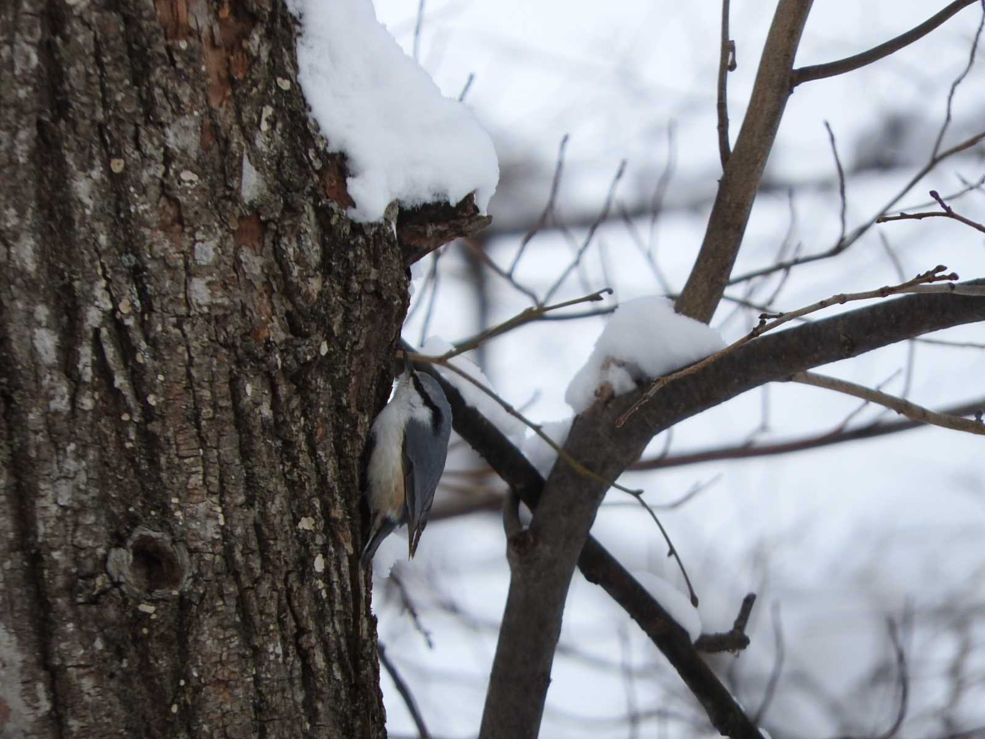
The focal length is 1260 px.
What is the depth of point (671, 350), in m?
0.812
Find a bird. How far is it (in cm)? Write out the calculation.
Position in the image: (406, 458)
Edges: (367, 565), (423, 374)
Apparent size = √((423 − 367)² + (565 − 374)²) = 199 px
Real size ≈ 13.9 cm
Distance = focal length × real size ÷ apparent size = 1260 × 13.9 ÷ 199 = 88.0 cm
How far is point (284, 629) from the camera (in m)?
0.672
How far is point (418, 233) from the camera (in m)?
0.740
